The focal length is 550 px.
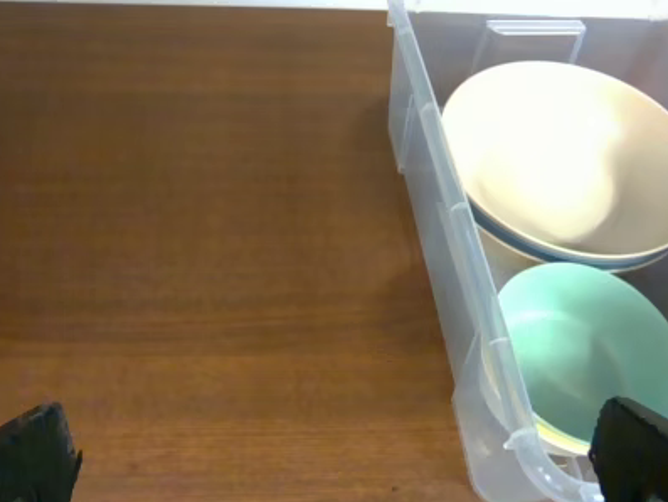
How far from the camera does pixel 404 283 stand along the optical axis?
42.7cm

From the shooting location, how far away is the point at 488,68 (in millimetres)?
489

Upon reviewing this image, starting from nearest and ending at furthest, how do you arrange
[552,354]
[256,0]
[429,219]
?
[552,354] → [429,219] → [256,0]

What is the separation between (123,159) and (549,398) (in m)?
0.39

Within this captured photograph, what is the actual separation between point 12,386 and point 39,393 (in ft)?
0.06

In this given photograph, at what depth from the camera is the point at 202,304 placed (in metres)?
0.41

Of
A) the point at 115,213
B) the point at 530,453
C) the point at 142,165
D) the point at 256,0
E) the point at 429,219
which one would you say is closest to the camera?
the point at 530,453

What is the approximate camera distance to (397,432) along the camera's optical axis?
1.191ft

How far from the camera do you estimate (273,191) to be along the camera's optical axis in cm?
47.0

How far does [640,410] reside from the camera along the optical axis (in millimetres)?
86

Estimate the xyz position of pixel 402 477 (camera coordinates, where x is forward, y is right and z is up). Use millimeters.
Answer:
(347, 44, -143)

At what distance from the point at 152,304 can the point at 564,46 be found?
0.41m

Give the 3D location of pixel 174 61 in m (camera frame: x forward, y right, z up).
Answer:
(0.560, -0.165, 0.195)

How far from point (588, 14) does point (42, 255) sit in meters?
0.49

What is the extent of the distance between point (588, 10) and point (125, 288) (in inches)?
17.32

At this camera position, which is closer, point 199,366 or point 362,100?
point 199,366

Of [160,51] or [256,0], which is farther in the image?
[256,0]

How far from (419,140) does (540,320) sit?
158 millimetres

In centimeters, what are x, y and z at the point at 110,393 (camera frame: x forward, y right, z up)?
(36.6, -14.9, -9.5)

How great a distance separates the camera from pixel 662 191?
42.2 cm

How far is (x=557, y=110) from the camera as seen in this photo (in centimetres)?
47.4

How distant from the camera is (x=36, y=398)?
0.36 metres

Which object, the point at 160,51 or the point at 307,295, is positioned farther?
the point at 160,51
